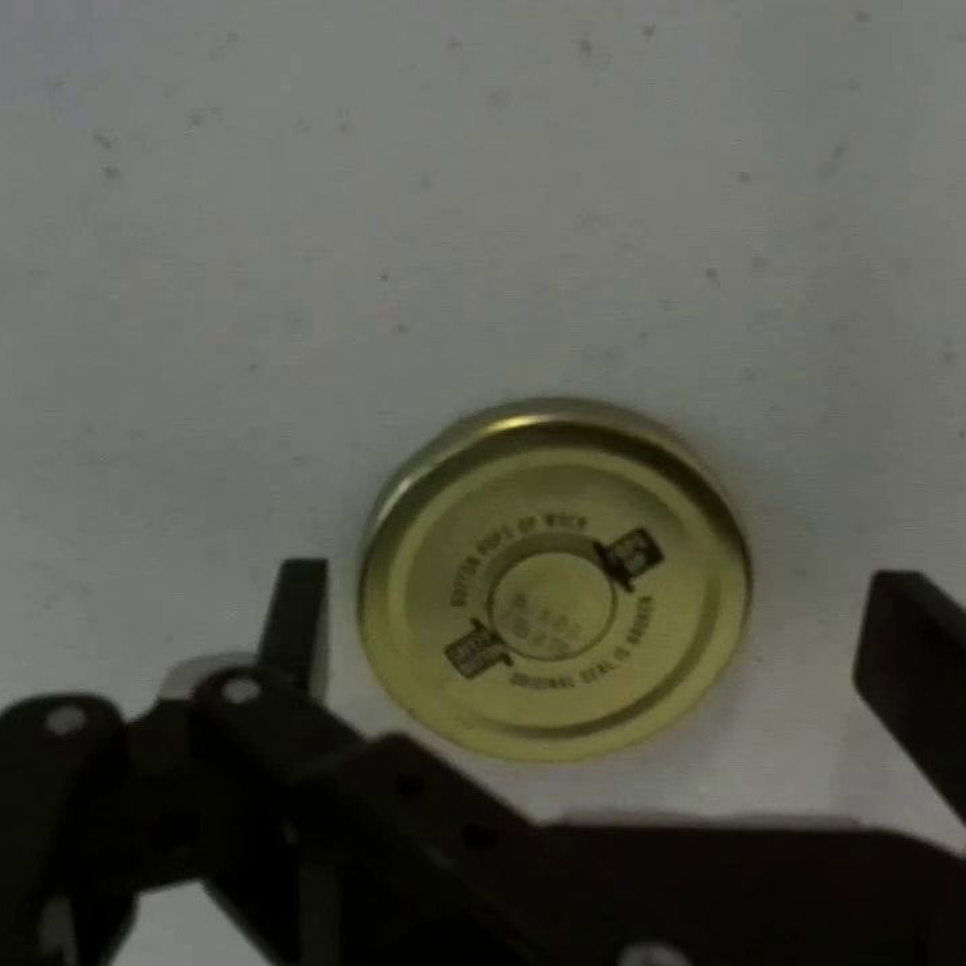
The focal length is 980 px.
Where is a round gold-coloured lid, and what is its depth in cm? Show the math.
Position in the image: (554, 572)
Edge pixels: (361, 580), (749, 580)
Apparent size = 749 − 361 = 388 px
Actual size ≈ 6.5 cm
Depth = focal length × actual size / apparent size = 980 × 6.5 / 388 = 16.4 cm
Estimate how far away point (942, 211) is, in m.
0.149
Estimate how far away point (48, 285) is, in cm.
15.4
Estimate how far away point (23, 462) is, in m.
0.167
